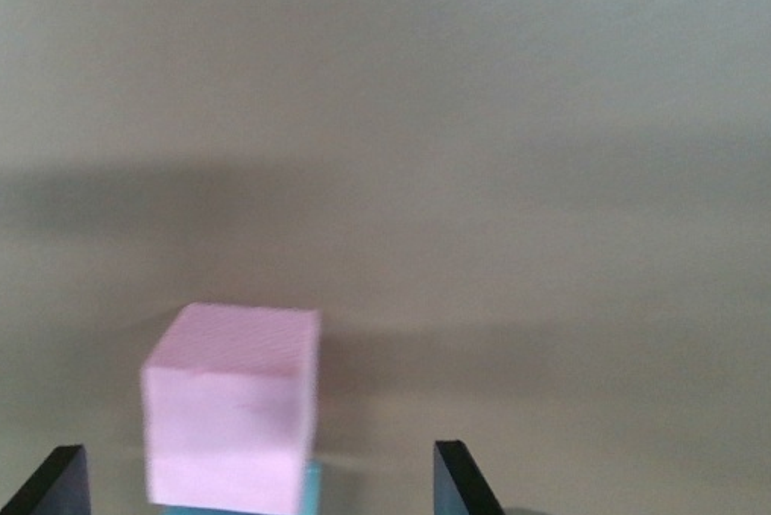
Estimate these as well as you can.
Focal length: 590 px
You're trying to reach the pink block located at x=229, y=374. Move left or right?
Left
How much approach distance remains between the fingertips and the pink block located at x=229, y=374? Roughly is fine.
4 centimetres
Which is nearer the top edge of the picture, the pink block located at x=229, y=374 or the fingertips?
The pink block located at x=229, y=374
